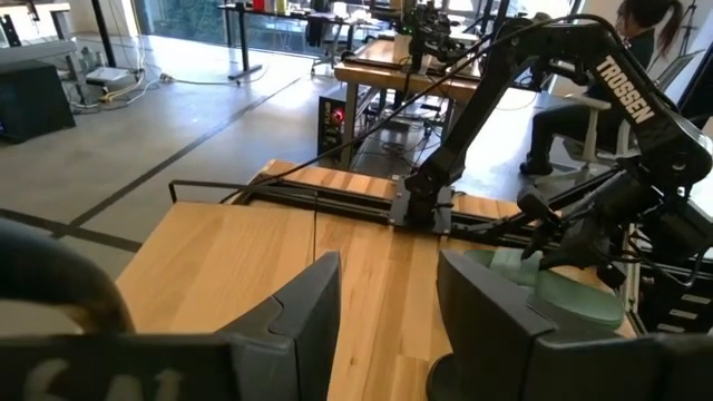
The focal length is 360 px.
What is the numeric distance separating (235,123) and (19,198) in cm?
170.0

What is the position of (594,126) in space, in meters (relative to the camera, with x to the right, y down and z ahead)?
(1.365, -0.450, 2.071)

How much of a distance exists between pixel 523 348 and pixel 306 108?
13.146ft

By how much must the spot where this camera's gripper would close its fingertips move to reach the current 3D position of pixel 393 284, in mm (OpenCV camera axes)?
(51, 121, 518)

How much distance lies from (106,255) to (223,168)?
1051mm

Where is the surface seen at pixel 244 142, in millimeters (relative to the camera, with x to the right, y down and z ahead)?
(-978, -530, 3082)

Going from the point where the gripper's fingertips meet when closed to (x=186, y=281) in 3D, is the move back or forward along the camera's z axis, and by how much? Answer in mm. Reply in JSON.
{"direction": "forward", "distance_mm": 287}

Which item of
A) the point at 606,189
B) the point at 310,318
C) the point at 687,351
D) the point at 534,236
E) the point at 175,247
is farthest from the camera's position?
the point at 534,236

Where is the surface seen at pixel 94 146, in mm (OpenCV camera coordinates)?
(-2077, -451, 2799)

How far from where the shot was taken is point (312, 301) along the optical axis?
0.234ft

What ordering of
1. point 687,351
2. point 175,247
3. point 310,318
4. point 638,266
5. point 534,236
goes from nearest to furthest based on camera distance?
1. point 687,351
2. point 310,318
3. point 175,247
4. point 534,236
5. point 638,266

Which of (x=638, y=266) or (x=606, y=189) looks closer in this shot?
(x=606, y=189)

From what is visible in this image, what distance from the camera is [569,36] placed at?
0.471 m

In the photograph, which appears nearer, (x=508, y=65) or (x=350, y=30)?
(x=508, y=65)

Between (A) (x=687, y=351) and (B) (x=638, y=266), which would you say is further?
(B) (x=638, y=266)

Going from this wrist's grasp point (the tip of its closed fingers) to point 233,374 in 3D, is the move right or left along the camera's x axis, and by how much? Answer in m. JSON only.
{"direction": "left", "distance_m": 0.022}

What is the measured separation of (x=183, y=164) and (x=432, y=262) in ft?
8.227

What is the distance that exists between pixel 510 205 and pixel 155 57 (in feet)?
17.788

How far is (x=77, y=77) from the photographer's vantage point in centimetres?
332.3

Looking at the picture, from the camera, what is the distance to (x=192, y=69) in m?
4.681

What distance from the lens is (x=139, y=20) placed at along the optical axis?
4.861m

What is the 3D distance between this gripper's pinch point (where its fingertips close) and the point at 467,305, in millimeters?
31

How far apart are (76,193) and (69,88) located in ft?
5.867

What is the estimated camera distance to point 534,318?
0.211 ft

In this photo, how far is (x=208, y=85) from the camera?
4.282m

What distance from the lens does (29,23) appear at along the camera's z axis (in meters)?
3.001

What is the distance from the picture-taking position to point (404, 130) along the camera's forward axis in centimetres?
329.5
